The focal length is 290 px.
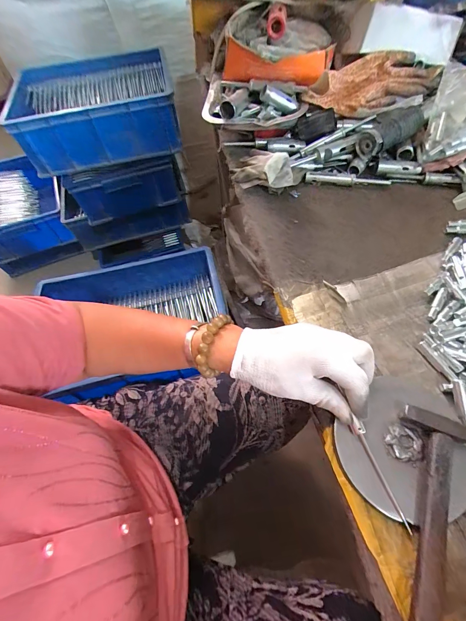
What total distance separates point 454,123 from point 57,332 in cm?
63.4

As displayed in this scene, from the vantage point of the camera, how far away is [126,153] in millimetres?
783

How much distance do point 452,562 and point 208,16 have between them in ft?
3.158

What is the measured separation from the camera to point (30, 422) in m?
0.243

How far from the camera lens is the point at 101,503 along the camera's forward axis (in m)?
0.267

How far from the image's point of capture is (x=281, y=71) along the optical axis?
1.611ft

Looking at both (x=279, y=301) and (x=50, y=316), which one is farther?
(x=279, y=301)

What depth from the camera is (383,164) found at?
49.4cm

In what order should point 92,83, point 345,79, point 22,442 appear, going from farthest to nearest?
point 92,83, point 345,79, point 22,442

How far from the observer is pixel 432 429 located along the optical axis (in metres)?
0.280

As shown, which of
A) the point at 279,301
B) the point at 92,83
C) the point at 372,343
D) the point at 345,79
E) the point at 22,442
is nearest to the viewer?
the point at 22,442

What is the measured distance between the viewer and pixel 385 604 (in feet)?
0.772

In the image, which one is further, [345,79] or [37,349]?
[345,79]

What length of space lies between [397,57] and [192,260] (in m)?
0.521

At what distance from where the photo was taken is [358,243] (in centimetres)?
43.0

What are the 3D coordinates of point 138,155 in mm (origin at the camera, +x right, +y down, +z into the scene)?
(-254, -417, 791)

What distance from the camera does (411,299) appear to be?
37.9cm

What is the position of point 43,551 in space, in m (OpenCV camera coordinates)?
(-0.135, 0.171, 0.209)

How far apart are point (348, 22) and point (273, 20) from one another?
13.7 cm

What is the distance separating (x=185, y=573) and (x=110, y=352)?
11.02 inches

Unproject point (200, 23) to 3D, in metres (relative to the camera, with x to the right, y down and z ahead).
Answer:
(-0.075, -0.666, 0.684)

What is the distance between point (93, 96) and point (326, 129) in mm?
658

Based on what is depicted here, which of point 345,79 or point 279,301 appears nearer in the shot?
point 279,301
